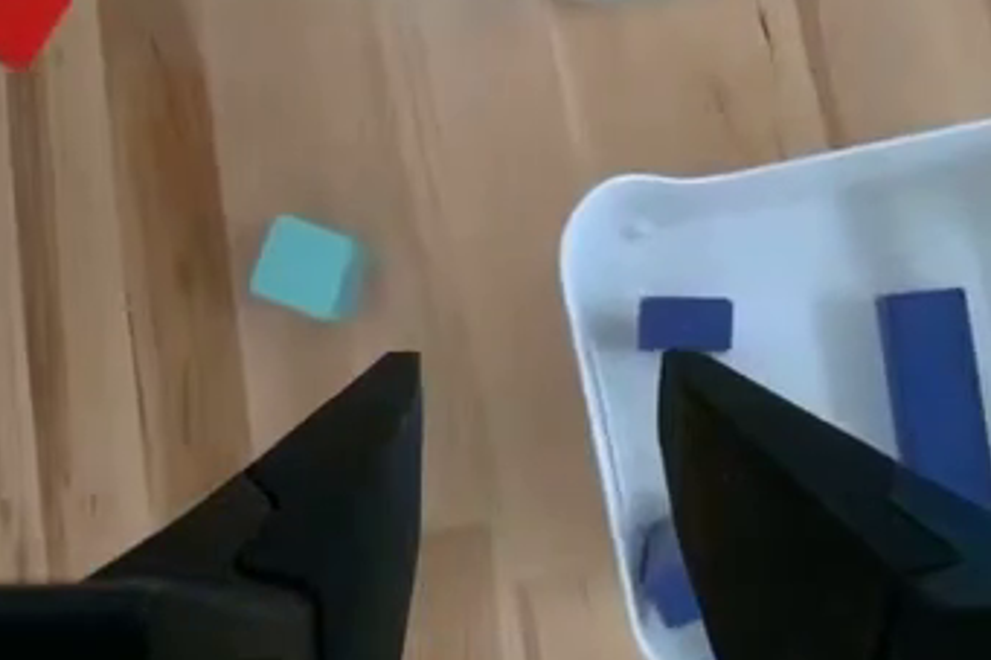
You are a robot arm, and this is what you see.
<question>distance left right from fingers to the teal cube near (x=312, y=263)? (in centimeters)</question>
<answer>left by 6.3</answer>
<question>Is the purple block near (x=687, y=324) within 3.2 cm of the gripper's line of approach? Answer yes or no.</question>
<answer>no</answer>
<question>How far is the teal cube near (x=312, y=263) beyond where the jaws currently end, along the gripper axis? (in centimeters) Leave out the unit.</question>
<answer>20.2</answer>
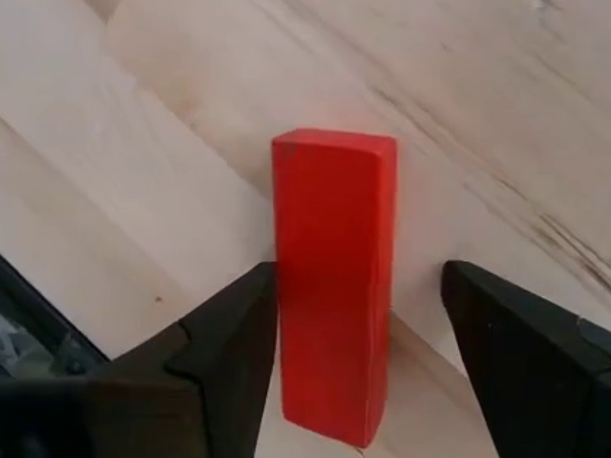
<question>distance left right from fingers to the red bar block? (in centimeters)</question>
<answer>left by 0.9</answer>
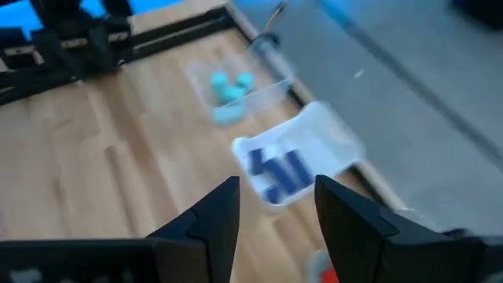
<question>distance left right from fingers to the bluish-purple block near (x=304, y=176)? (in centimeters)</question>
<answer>right by 7.8</answer>
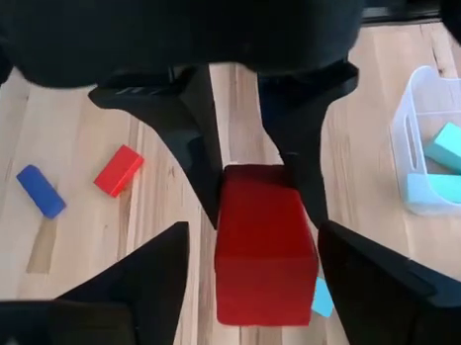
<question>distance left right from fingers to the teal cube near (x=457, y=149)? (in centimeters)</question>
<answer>right by 22.3</answer>
